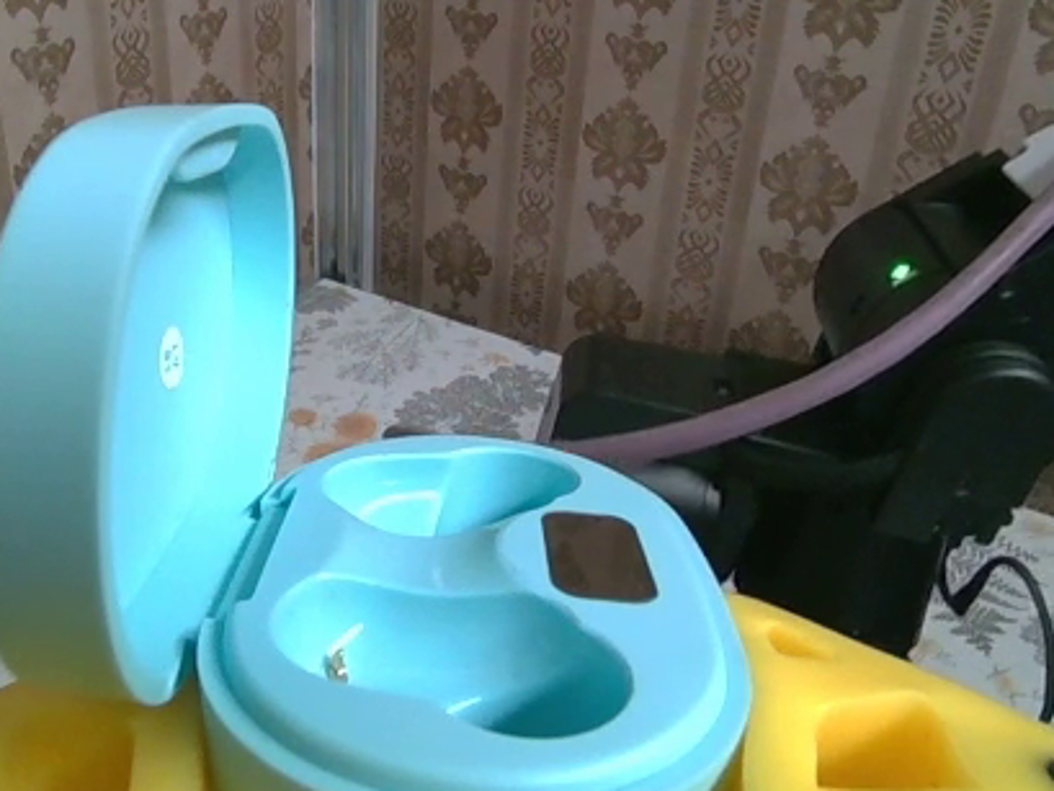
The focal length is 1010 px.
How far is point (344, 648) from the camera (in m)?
0.08
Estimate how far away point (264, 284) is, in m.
0.10
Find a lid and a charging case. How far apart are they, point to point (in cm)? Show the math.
Lid: at (122, 204), depth ~ 6.2 cm
Charging case: at (459, 650), depth ~ 7.6 cm
Gap in the image plane ~ 3.9 cm
Depth gap = 7.6 - 6.2 = 1.4 cm
Straight-line distance = sqrt(gap in the image plane**2 + depth gap**2) = sqrt(3.9**2 + 1.4**2) = 4.1 cm
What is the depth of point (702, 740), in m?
0.06
